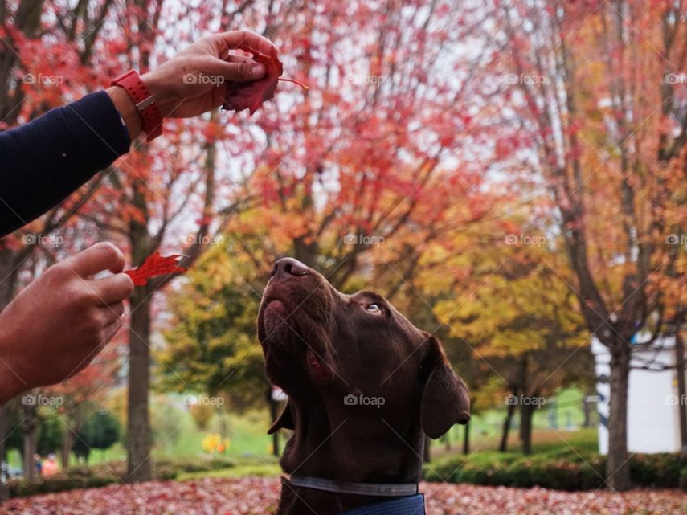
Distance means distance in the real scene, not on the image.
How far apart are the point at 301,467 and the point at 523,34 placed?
7.31m

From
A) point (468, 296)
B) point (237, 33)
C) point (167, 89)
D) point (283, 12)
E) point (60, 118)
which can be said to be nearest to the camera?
point (60, 118)

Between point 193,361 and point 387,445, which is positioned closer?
point 387,445

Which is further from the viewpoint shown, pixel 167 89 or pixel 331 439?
pixel 331 439

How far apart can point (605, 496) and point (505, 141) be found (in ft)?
15.0

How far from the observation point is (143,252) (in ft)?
29.3

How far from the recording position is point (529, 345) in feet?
45.4

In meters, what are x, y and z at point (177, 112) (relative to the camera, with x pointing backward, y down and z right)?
(-1.75, -0.38, -0.43)

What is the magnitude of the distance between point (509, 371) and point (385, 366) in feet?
48.6

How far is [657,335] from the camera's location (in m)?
8.99

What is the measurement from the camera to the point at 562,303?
11.9 m

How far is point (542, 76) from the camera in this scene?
28.3 feet

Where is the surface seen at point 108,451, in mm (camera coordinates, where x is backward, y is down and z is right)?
(-17705, 5093, -6191)

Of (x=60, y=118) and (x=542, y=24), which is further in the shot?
(x=542, y=24)

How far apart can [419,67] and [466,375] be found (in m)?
9.70

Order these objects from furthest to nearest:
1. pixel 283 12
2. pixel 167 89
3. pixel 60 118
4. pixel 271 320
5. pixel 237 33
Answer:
pixel 283 12 > pixel 271 320 > pixel 237 33 > pixel 167 89 > pixel 60 118

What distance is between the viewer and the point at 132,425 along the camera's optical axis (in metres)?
8.85

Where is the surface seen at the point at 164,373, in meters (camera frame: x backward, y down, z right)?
(-18.35, 3.18, -4.89)

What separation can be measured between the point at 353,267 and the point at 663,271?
3.93 metres

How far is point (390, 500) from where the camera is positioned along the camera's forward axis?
2649mm

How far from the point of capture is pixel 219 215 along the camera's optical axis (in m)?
8.23

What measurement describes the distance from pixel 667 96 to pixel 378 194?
12.3 feet

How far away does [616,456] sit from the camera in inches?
357
